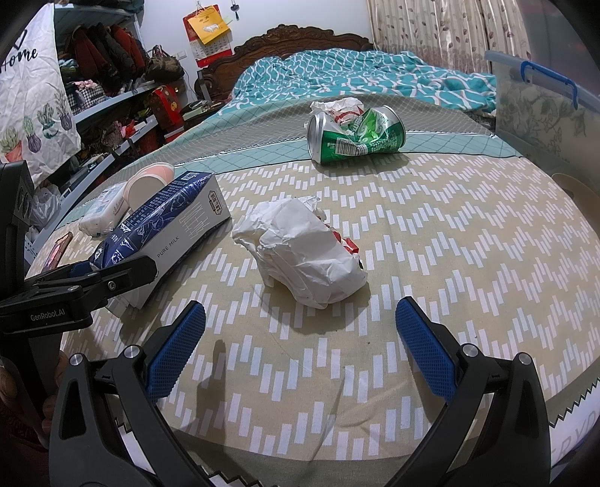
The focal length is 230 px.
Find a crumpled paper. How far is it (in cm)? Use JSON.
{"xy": [303, 255], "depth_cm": 10.4}
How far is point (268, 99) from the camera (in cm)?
91.2
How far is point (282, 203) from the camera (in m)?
0.109
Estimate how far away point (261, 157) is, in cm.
30.1
